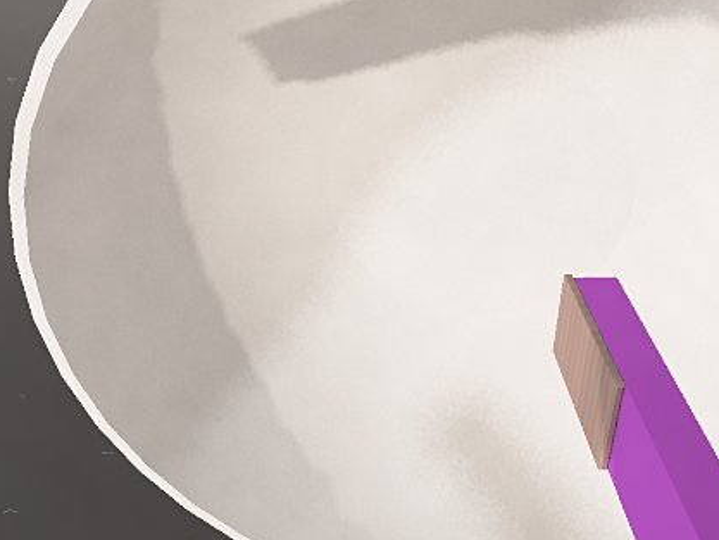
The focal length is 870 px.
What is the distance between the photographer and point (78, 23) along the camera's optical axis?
144mm

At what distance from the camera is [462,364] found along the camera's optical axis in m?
0.236

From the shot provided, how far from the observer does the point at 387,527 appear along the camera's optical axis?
228mm

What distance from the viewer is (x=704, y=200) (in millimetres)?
197

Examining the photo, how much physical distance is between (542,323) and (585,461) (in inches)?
1.47

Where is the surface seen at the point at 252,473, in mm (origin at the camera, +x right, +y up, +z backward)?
(-28, -53, -224)

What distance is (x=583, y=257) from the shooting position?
0.214 m

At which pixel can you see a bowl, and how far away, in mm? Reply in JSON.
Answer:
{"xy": [425, 178], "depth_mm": 208}

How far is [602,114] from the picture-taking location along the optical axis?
19.2 cm

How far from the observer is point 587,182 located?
0.662ft

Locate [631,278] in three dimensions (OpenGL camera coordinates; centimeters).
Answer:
(6.7, -0.2, -21.3)

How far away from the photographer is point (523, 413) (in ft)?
0.763
